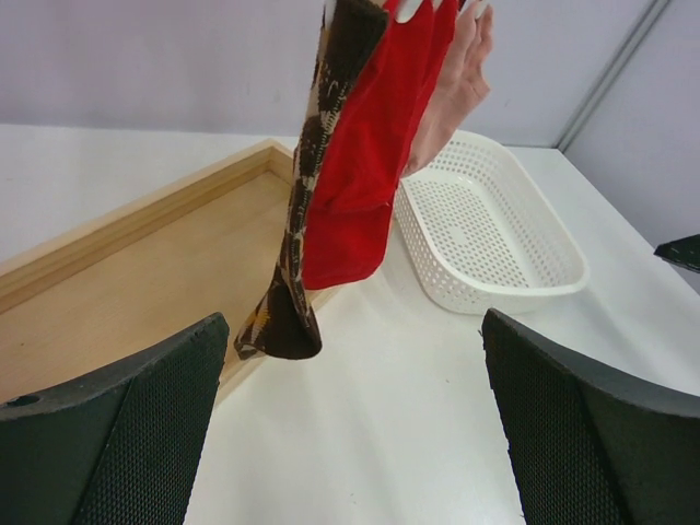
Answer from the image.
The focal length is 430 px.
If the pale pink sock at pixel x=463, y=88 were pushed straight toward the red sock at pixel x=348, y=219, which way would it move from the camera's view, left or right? left
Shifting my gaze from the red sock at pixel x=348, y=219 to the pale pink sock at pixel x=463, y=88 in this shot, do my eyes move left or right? right
